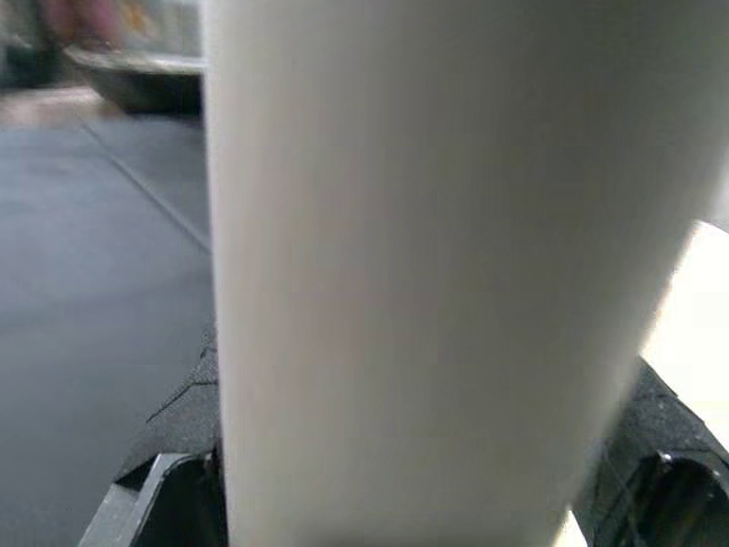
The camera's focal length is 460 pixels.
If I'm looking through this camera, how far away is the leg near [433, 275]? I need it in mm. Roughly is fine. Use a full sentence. The leg near [433, 275] sits 52 millimeters from the camera.
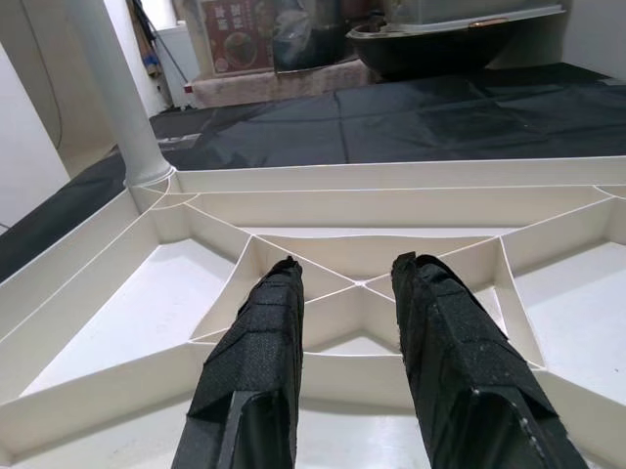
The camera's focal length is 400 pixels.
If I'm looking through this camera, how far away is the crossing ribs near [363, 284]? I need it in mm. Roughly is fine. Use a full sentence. The crossing ribs near [363, 284] sits 203 millimeters from the camera.
